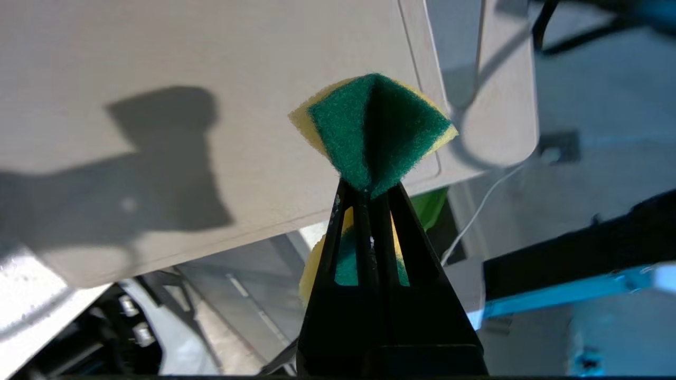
Question: Find the distance between the surface at <470, 295> and the surface at <530, 258>. Answer in mm.
Answer: 91 mm

Question: How far is the surface at <470, 295> from me, looking through this camera (mm)?
Answer: 462 mm

Question: Depth reading at the surface at <549, 264> (mm)?
Answer: 413 mm

Question: How far from the surface at <453, 235> is the surface at <481, 209> (mm)?
Answer: 160 mm

Question: What's the as-the-crow-flies distance from the surface at <549, 264> to the surface at <189, 315> (mm)?
Answer: 997 mm

Question: depth of the surface at <453, 235>
Answer in mm.
Answer: 1062 mm

